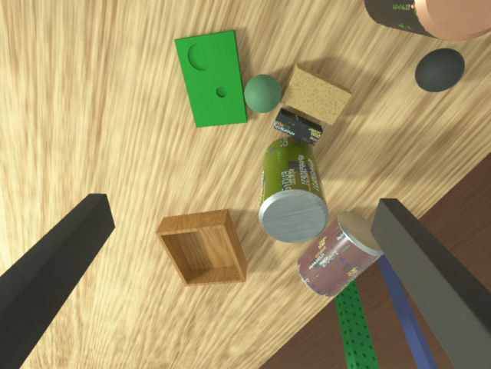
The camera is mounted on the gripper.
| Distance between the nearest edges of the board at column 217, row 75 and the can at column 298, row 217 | 1.6 inches |
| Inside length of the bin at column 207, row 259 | 4.5 inches |
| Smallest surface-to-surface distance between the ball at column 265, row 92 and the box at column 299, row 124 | 0.4 inches |
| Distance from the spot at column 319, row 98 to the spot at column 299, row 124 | 1.4 inches |
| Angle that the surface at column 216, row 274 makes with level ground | 90° |
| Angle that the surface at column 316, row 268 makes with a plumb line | 41° |
